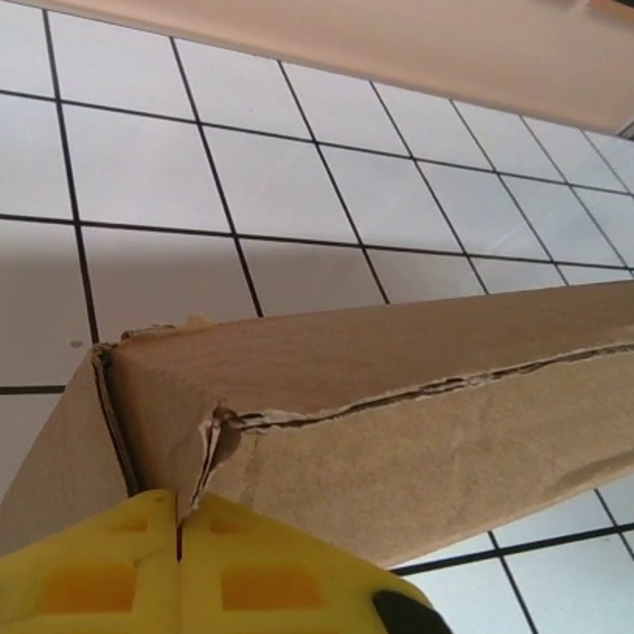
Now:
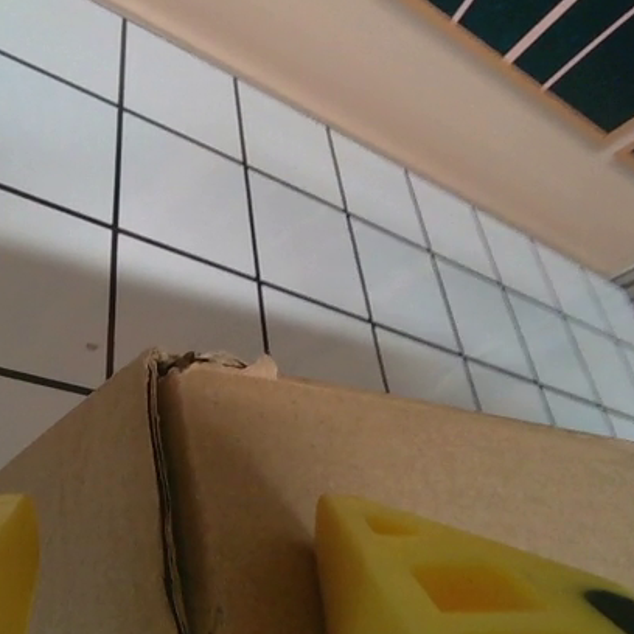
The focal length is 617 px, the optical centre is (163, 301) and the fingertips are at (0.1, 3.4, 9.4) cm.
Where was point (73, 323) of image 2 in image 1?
[53, 326]
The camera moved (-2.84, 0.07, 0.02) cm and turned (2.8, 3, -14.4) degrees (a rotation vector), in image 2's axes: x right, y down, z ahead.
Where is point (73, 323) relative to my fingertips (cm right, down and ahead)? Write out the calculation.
Match in image 1: (53, 326)
Lens distortion: small
With the camera's turn undone = (53, 326) rotated by (-2.8, -3, 14.4) degrees = (13, 324)
Shift in x = 13 - 73 = -60 px
Pixels from centre = 13 - 163 = -150 px
Depth = (focal length · move right - pixels from centre · move ahead) / shift = (617 · (-2.84) - (-150) · 0.02) / (-60) = (-1752.28 - (-3)) / (-60) = -1749.28 / (-60) = 29.2 cm
Right of the camera = (x - centre x) · depth / focal length = (73 - 163) · 29.2 / 617 = -4.3 cm
Down from the camera = (y - centre y) · depth / focal length = (323 - 301) · 29.2 / 617 = 1.0 cm
Offset = (right, down, depth) - fingertips = (-4.3, 1.0, 29.2) - (0.1, 3.4, 9.4) = (-4.4, -2.4, 19.8) cm
Between the fingers? no
